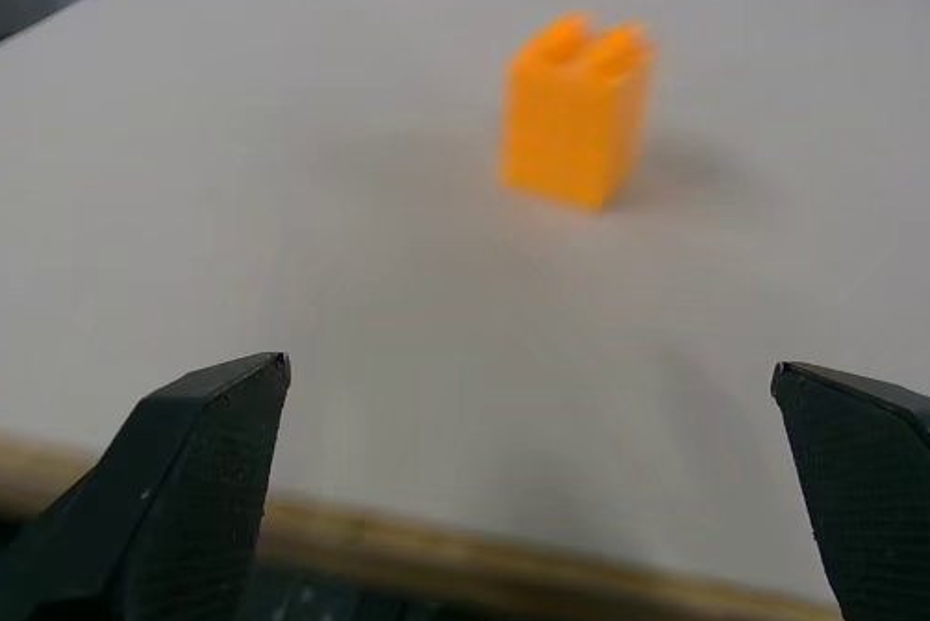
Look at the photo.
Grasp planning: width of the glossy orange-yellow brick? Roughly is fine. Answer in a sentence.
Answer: To fit around the glossy orange-yellow brick, the fingers should spread 4 centimeters.
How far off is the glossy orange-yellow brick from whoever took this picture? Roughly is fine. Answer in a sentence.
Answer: In camera coordinates, the glossy orange-yellow brick has a depth of 19 centimeters.
